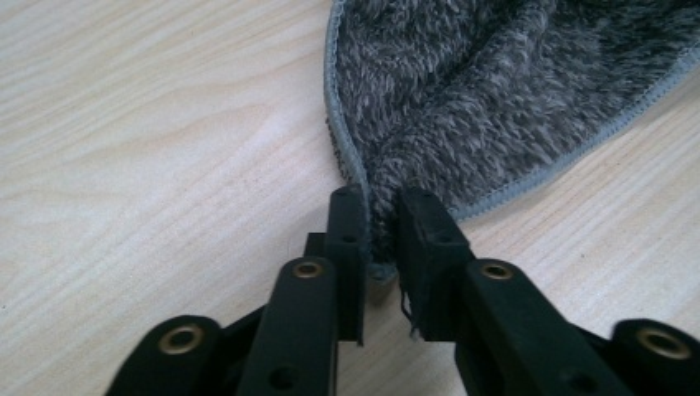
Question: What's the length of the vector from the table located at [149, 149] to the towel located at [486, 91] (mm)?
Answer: 117

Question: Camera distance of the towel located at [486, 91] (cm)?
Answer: 11.3

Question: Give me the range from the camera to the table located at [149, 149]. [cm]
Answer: 12.8

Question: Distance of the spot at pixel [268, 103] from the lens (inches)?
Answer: 5.3

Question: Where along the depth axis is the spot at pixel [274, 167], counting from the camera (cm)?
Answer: 12.5

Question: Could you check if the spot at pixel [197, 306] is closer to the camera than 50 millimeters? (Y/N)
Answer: N

